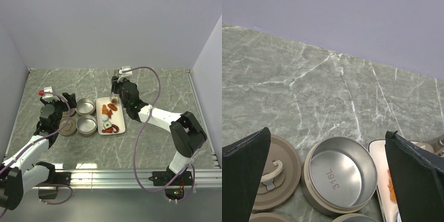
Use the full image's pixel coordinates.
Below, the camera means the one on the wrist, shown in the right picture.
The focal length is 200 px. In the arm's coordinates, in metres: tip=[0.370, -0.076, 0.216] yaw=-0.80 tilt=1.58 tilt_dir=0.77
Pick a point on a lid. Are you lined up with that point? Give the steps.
Lid: pixel (271, 168)
Where the gripper would land if lowered straight down: (285, 203)
Offset right in the picture ≈ -0.030 m
Offset up in the picture ≈ 0.043 m
Picture right, in the arm's axes = (cos(yaw), sin(yaw)) = (cos(-0.80), sin(-0.80)) = (0.697, -0.717)
Picture up, in the arm's axes = (-sin(yaw), cos(yaw)) = (0.717, 0.697)
Move = offset right · picture right + offset up · picture up = -0.030 · (0.697, -0.717) + 0.043 · (0.717, 0.697) = (0.010, 0.051) m
New position = tip + move = (0.370, -0.076) + (0.010, 0.051) = (0.380, -0.025) m
Distance to move = √(0.010² + 0.051²) = 0.052 m
Lined up (within 0.02 m)? 0.052 ≥ 0.02, so no
